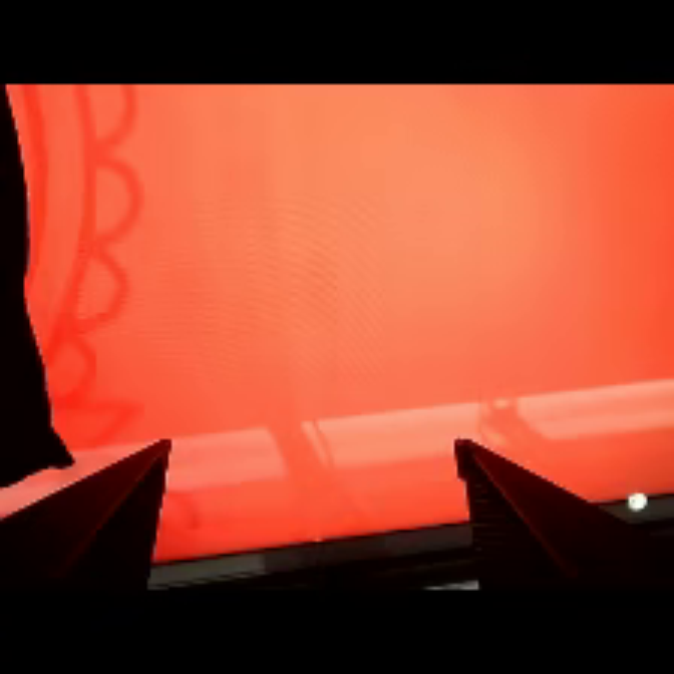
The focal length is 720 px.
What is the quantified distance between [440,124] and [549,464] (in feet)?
0.537

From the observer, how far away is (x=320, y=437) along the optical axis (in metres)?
0.329

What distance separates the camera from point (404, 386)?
12.84 inches

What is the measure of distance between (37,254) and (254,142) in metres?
0.102

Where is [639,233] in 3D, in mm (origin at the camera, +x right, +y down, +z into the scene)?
(143, -51, 317)

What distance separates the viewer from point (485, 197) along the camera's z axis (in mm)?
309

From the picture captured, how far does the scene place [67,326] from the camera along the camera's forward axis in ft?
1.020

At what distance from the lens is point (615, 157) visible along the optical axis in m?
0.309

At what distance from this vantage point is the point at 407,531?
34.3 centimetres

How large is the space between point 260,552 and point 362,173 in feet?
0.590

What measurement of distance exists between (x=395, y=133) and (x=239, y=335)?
108mm

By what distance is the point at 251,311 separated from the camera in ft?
1.033

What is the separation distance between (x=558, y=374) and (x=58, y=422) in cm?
22.6

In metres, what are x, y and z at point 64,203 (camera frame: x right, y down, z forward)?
(-0.103, -0.060, 0.300)

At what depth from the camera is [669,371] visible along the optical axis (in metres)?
0.333

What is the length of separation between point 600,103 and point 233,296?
17.5 centimetres

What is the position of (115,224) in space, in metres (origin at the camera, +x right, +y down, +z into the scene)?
(-0.083, -0.052, 0.303)

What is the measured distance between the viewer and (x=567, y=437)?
337mm
